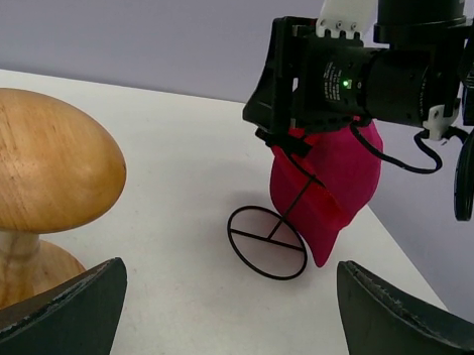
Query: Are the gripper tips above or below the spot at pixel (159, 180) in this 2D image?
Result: Below.
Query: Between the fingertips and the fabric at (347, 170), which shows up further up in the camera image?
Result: The fabric at (347, 170).
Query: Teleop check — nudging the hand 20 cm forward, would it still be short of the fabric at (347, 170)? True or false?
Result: True.
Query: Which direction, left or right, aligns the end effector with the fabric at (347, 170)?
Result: Right.
